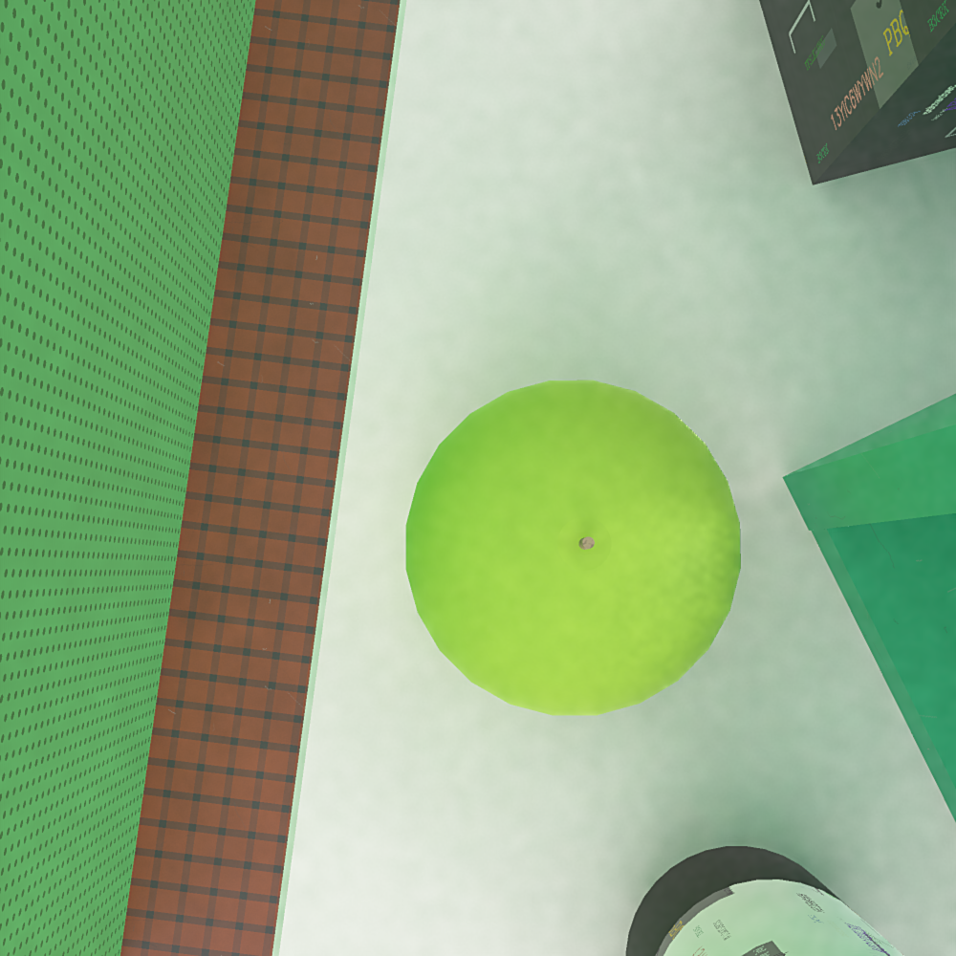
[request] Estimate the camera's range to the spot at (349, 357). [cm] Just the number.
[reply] 115.4
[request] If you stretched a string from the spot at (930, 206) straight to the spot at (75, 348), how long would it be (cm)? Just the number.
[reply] 55.9
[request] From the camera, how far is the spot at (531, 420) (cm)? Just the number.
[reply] 30.4
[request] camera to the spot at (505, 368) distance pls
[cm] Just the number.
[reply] 36.9
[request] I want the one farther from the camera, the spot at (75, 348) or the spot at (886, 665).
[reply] spot at (75, 348)
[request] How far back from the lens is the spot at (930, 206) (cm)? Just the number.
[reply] 37.2
